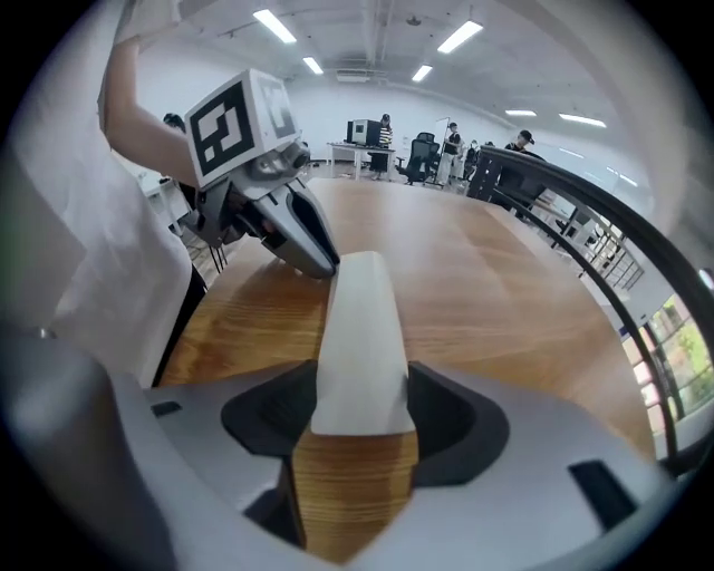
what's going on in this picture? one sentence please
a gripper holds a pale, elongated object over a wooden table while a second gripper with a marker cube on it reaches in from the left, with people and desks in the background of a bright white room.
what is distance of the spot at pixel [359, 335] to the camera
approx. 4.5 in
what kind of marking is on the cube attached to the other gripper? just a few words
black and white square marker pattern
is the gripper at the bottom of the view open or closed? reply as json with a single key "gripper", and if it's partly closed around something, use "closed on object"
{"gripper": "closed on object"}
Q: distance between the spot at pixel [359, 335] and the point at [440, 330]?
approx. 3.6 in
